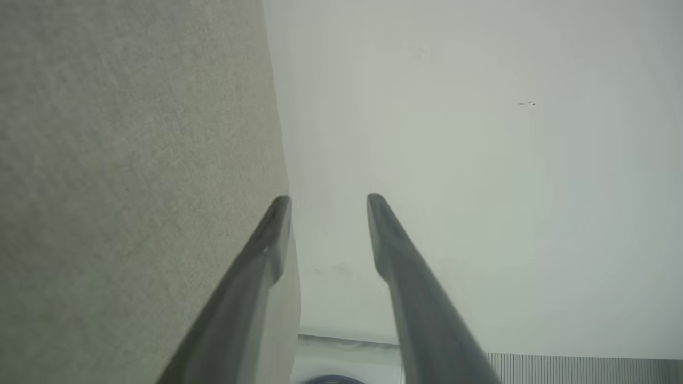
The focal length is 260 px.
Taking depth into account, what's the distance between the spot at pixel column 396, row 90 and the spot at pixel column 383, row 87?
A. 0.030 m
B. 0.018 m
A
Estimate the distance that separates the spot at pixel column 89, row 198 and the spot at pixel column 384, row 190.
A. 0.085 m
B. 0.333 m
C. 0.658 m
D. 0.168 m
C
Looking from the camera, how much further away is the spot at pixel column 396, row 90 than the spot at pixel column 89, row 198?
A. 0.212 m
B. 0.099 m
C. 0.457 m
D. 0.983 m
C
